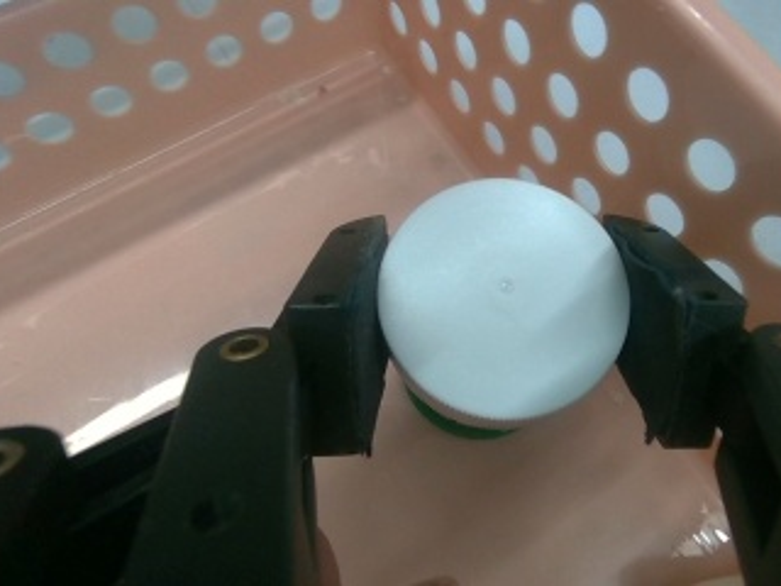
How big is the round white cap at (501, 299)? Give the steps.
Physical span ≈ 3.8 cm
Opposite edges: (392, 355), (613, 244)
Span in the image = √((613 − 392)² + (355 − 244)²) = 247 px
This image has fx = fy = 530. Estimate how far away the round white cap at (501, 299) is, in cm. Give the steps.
Distance = focal length × physical span / span in the image = 530 × 3.8 / 247 = 8.2 cm
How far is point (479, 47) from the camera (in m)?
0.116
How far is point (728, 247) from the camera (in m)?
0.086
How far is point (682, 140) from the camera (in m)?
0.082
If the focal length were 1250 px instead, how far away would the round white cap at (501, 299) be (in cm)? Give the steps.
Distance = focal length × physical span / span in the image = 1250 × 3.8 / 247 = 19.2 cm
